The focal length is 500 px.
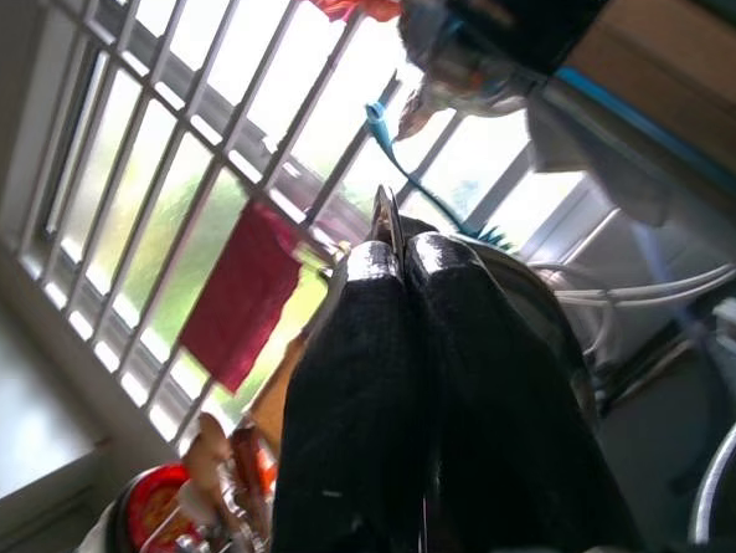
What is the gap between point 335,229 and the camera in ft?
2.525

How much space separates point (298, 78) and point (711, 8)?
61.0 centimetres

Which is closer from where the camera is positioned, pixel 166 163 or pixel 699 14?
pixel 699 14

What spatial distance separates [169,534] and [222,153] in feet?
2.086

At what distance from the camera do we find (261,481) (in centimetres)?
84.6

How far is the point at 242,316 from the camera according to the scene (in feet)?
2.778

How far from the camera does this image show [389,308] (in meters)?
0.065

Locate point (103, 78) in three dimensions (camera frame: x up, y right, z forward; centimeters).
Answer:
(39.0, -52.2, 96.4)

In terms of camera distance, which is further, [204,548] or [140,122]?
[140,122]

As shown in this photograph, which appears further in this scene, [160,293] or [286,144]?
[160,293]

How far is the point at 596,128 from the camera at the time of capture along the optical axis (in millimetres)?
319

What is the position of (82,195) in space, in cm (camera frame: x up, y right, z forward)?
(18.2, -64.3, 110.6)

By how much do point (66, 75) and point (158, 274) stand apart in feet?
1.507

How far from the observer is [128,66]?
0.917m

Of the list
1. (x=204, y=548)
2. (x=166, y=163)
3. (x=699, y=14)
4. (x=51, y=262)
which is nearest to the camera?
(x=699, y=14)

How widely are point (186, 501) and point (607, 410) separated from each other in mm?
657

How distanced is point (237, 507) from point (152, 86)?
2.470 ft

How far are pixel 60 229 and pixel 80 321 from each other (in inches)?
8.65

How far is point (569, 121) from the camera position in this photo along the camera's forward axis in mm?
396

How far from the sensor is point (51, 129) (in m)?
1.083

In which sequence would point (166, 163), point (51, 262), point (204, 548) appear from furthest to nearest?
point (51, 262) → point (166, 163) → point (204, 548)

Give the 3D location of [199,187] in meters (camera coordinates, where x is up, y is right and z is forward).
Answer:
(0.162, -0.304, 0.888)

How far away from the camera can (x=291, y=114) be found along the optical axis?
787mm
